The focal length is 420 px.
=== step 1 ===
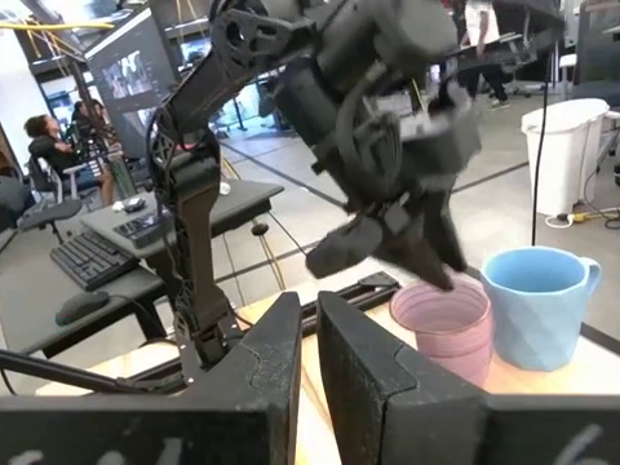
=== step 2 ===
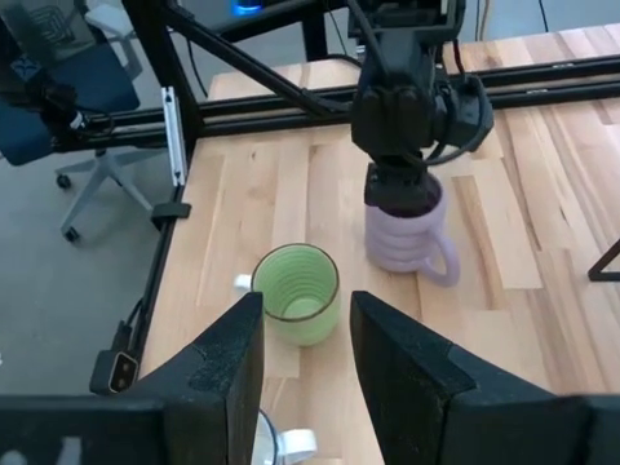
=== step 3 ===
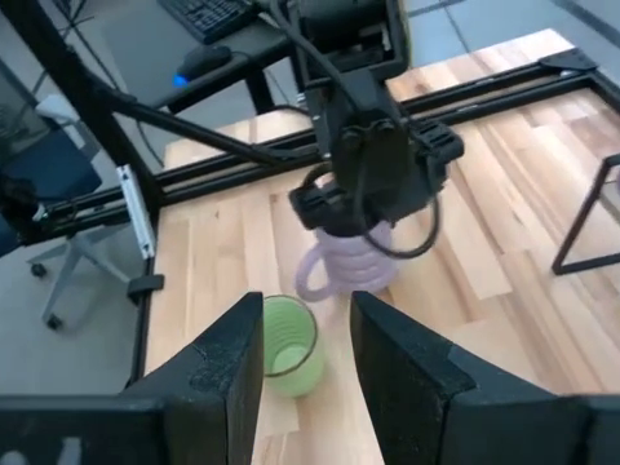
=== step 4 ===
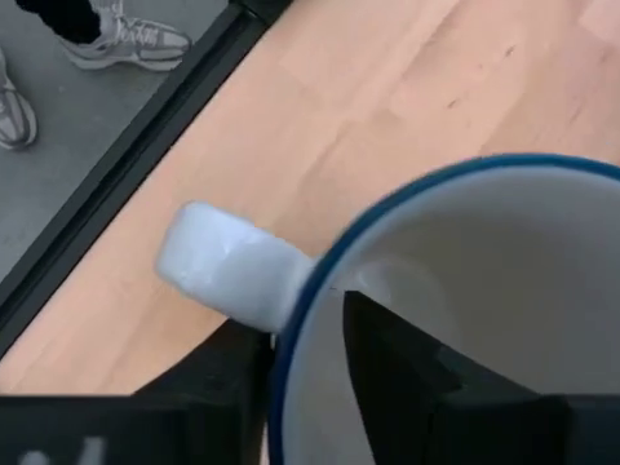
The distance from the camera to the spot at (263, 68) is 0.171 metres.
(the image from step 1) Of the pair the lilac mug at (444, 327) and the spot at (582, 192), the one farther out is the spot at (582, 192).
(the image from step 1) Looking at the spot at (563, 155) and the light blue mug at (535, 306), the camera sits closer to the light blue mug at (535, 306).
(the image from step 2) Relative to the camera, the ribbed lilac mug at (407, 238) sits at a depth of 0.463 metres.
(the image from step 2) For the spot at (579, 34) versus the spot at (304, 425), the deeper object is the spot at (579, 34).
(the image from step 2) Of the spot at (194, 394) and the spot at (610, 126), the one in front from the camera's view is the spot at (194, 394).
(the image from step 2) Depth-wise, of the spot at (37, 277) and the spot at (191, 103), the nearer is the spot at (191, 103).
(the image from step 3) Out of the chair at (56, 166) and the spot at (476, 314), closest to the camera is the spot at (476, 314).
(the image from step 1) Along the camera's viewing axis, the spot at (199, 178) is 0.513 metres out.
